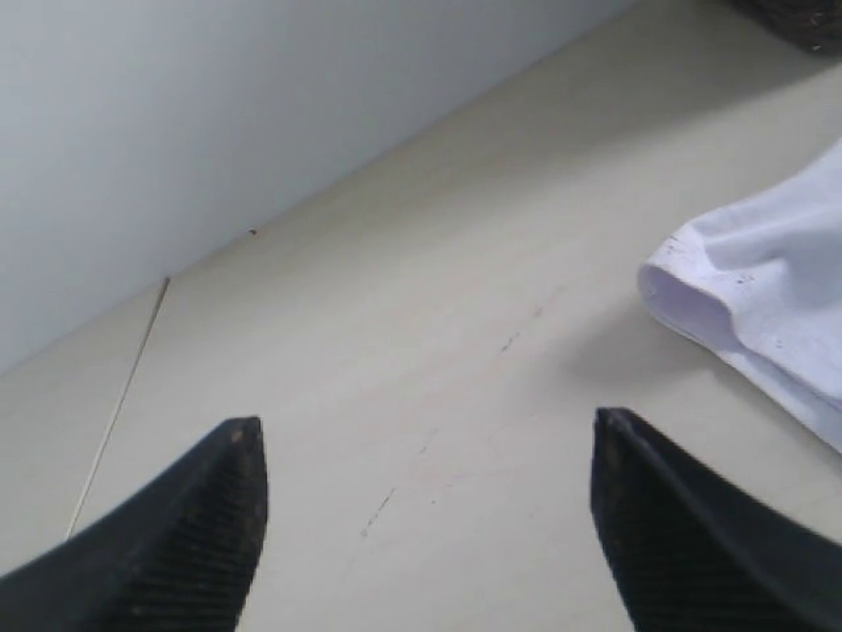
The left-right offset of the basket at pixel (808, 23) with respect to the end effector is 0.245 m to the right.
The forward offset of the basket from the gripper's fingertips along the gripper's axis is 0.346 m.
